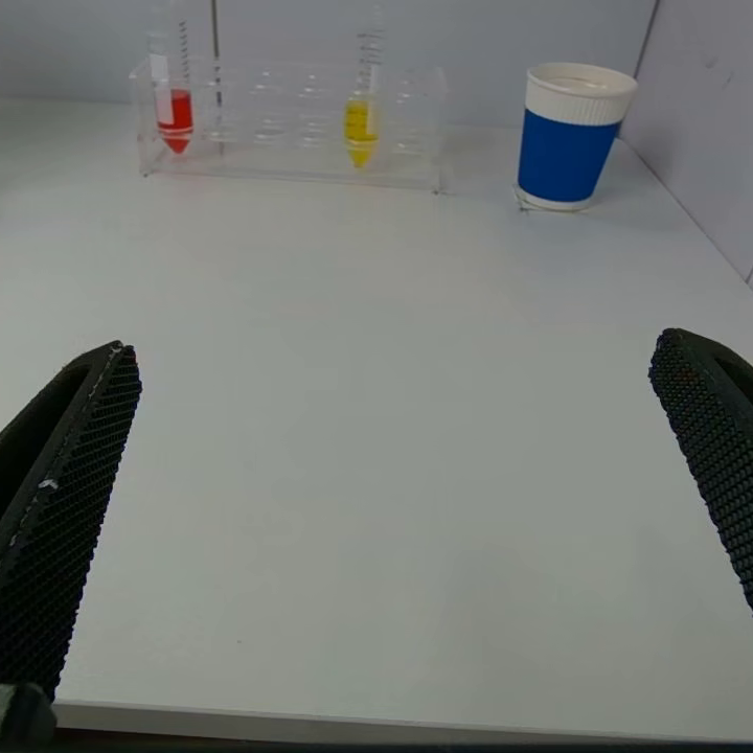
Edge to edge, the blue-sleeved paper cup spans 6.2 cm.
The blue-sleeved paper cup appears at a camera distance of 45.7 cm.
The maximum extent of the blue-sleeved paper cup is roughly 11.0 cm.
